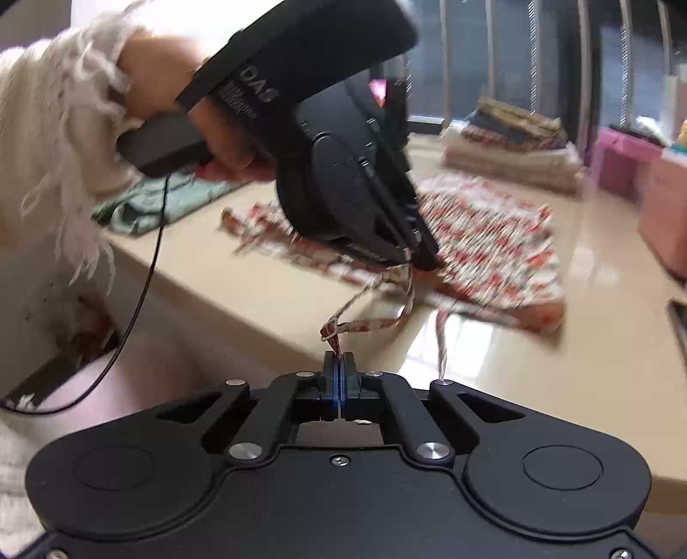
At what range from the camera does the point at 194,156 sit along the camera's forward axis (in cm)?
14.3

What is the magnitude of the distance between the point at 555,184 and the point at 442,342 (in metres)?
0.472

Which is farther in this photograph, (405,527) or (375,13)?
(375,13)

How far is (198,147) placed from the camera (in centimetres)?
13.8

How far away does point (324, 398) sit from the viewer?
0.092 meters

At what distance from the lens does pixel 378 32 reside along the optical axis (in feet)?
0.218

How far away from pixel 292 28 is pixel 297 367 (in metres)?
0.181

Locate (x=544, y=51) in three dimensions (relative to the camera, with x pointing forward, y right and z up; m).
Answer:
(0.539, 0.538, 0.593)

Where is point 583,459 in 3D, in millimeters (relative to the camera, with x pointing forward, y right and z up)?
(40, 47, -35)

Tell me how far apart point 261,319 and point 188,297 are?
0.086 meters

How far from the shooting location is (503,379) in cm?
16.3

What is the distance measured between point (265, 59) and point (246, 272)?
0.718ft

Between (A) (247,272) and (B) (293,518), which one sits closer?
(B) (293,518)

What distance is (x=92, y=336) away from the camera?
3.072ft

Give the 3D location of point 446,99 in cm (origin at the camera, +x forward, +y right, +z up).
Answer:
(75.9, 30.3, 50.6)

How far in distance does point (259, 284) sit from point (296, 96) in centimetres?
19.2

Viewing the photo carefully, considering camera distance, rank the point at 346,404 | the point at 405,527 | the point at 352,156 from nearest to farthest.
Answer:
the point at 405,527, the point at 346,404, the point at 352,156

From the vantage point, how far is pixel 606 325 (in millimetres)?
185

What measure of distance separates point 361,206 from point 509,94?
864mm

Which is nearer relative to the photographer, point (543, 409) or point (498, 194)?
point (543, 409)

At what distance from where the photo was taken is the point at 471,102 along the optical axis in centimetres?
74.7

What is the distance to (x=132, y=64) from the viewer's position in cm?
11.0

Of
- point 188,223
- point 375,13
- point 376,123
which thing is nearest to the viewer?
point 375,13
